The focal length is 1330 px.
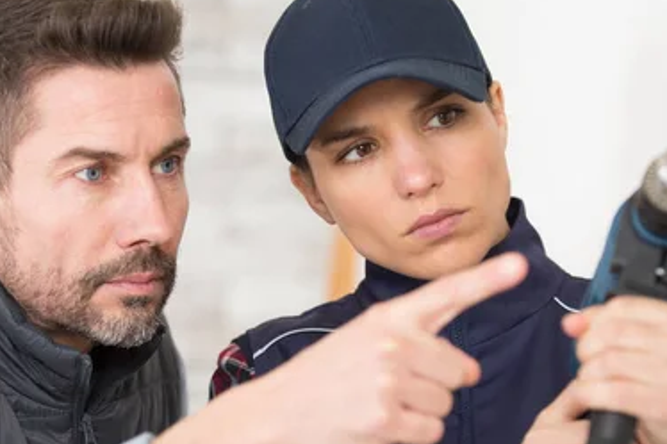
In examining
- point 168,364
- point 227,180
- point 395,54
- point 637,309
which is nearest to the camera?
point 637,309

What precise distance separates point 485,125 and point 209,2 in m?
1.47

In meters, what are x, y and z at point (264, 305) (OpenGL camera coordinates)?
(-0.14, -0.17, -2.62)

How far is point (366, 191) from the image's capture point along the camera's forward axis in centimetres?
124

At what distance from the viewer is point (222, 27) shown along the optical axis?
264 cm

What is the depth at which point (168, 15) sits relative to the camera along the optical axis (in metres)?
1.54

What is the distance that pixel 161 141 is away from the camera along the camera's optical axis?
1461mm

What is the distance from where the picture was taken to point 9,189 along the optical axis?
4.83 ft

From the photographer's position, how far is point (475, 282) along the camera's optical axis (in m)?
0.92

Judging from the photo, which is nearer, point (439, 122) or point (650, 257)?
point (650, 257)

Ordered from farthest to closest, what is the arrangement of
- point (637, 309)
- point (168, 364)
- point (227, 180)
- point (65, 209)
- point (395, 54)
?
point (227, 180) > point (168, 364) > point (65, 209) > point (395, 54) > point (637, 309)

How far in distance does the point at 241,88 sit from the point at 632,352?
5.92 ft

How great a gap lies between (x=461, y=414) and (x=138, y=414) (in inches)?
21.1

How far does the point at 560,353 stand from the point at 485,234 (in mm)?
137

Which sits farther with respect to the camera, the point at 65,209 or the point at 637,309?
the point at 65,209

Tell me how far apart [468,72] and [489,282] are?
14.9 inches

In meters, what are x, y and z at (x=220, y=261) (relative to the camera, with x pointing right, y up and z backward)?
(-0.22, -0.08, -2.62)

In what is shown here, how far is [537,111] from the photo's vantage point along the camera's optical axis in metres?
1.87

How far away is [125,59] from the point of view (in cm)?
148

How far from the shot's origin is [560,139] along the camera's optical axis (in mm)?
1800

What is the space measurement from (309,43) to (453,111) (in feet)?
0.50

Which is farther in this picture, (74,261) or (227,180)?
(227,180)

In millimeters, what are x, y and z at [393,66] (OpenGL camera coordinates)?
(54, 140, -1204)
